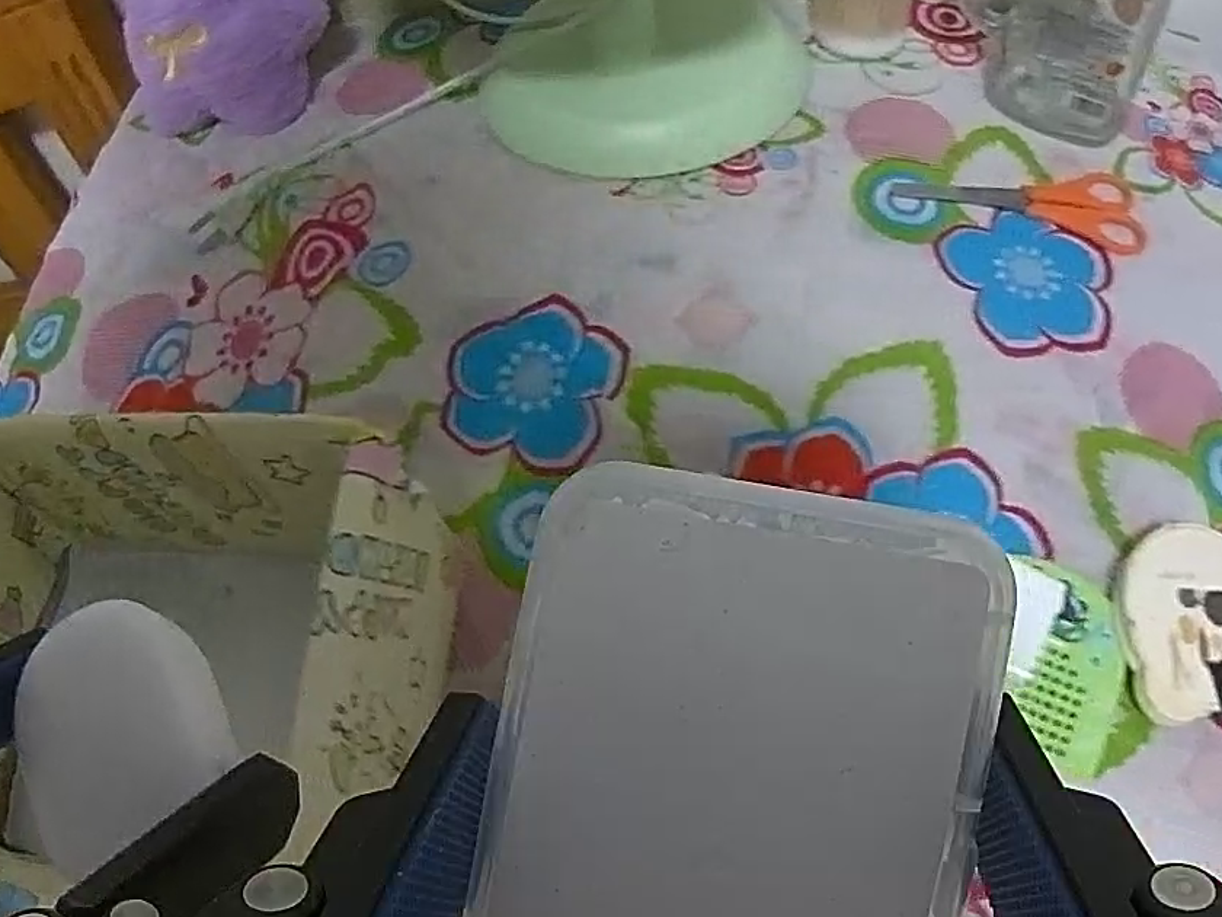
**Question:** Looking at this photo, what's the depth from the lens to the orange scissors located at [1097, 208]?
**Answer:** 40.5 centimetres.

